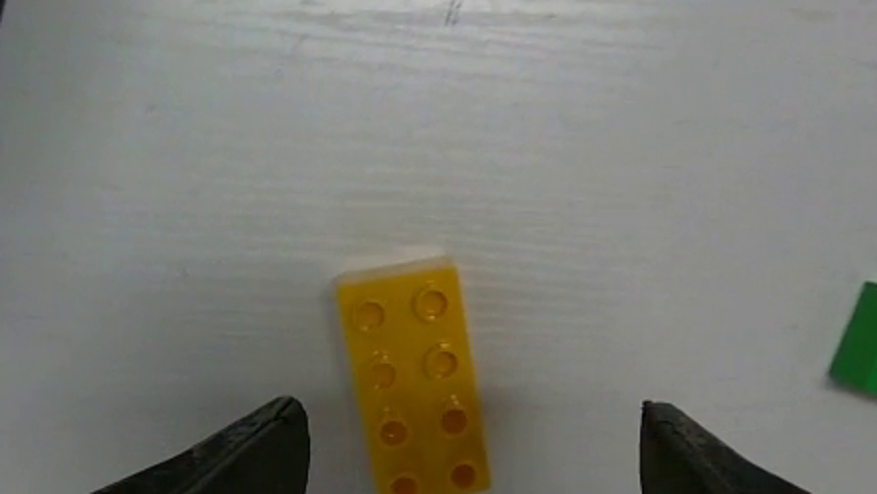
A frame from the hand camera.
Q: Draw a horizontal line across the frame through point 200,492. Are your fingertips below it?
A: no
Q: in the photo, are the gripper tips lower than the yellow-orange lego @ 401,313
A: yes
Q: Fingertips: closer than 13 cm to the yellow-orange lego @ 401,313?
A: yes
